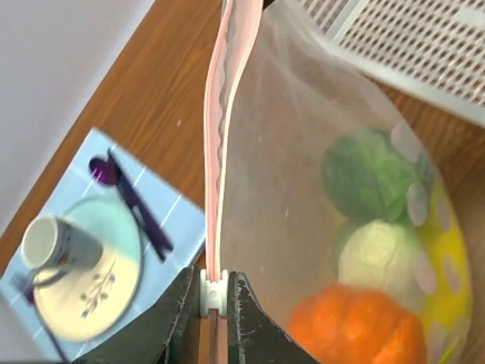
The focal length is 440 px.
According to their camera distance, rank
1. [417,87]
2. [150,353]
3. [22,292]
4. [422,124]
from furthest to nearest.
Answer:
[22,292], [422,124], [417,87], [150,353]

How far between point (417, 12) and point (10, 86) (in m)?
0.573

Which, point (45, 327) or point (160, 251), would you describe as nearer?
point (160, 251)

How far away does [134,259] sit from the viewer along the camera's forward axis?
0.574m

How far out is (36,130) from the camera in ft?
2.347

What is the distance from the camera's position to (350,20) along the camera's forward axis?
53.2cm

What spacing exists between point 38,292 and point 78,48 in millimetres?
389

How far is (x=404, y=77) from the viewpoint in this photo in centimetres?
37.1

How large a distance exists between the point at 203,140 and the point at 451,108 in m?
0.330

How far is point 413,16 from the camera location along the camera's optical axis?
0.497 metres

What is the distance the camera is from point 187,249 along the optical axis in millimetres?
542

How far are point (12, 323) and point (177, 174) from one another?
364mm

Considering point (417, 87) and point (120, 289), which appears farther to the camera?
point (120, 289)

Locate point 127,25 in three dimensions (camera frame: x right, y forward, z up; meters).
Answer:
(-0.193, 0.736, 0.262)

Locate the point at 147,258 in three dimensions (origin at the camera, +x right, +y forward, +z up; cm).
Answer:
(-12.7, 57.1, -10.3)

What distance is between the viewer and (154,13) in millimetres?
722

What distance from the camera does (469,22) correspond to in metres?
0.461
